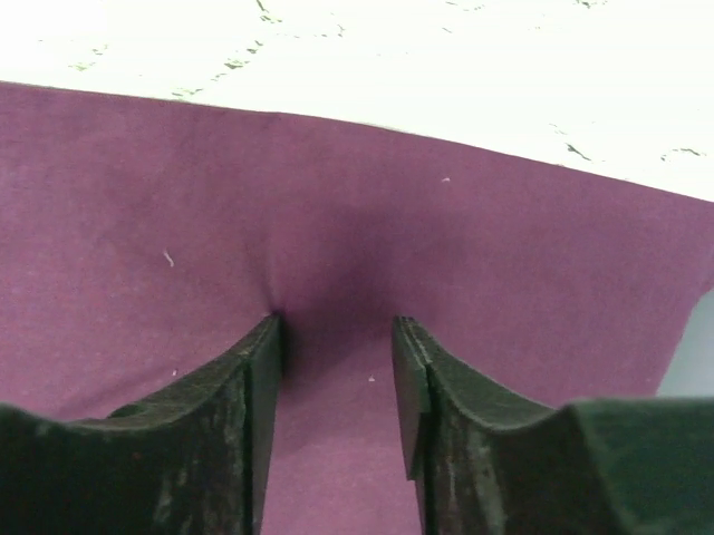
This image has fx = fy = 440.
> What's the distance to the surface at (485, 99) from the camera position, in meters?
approx. 0.136 m
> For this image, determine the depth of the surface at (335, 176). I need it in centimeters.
approx. 13.4 cm
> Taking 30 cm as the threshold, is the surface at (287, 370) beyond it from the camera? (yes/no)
no
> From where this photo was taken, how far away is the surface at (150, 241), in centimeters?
approx. 13.1 cm
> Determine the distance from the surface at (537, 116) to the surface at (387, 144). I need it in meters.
approx. 0.051 m
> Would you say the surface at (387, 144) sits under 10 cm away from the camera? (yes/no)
no
